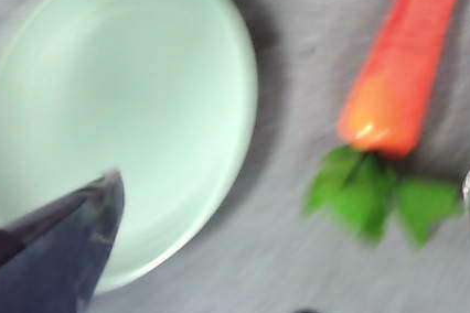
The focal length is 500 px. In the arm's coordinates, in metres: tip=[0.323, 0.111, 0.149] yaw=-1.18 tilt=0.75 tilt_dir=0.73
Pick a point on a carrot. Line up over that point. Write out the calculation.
Carrot: pixel (384, 109)
Spot straight below the gripper: (359, 213)
Gap right in the picture: about 0.013 m
Gap up in the picture: about 0.049 m
Picture right, in the arm's axes = (cos(yaw), sin(yaw)) = (cos(-1.18), sin(-1.18)) = (0.381, -0.925)
Picture up, in the arm's axes = (-sin(yaw), cos(yaw)) = (0.925, 0.381)
Move = gap right * picture right + gap up * picture up = 0.013 * (0.381, -0.925) + 0.049 * (0.925, 0.381) = (0.050, 0.007) m
New position = tip + move = (0.323, 0.111) + (0.050, 0.007) = (0.373, 0.118) m
Length of the move = sqrt(0.050^2 + 0.007^2) = 0.050 m
Already lined up (within 0.02 m)? 0.050 >= 0.02, so no
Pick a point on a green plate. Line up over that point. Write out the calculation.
Green plate: pixel (127, 73)
Spot straight below the gripper: (359, 213)
Gap right in the picture: about -0.158 m
Gap up in the picture: about 0.097 m
Picture right, in the arm's axes = (cos(yaw), sin(yaw)) = (cos(-1.18), sin(-1.18)) = (0.381, -0.925)
Picture up, in the arm's axes = (-sin(yaw), cos(yaw)) = (0.925, 0.381)
Move = gap right * picture right + gap up * picture up = -0.158 * (0.381, -0.925) + 0.097 * (0.925, 0.381) = (0.030, 0.183) m
New position = tip + move = (0.323, 0.111) + (0.030, 0.183) = (0.353, 0.294) m
Length of the move = sqrt(0.030^2 + 0.183^2) = 0.185 m
Already lined up (within 0.02 m)? 0.185 >= 0.02, so no
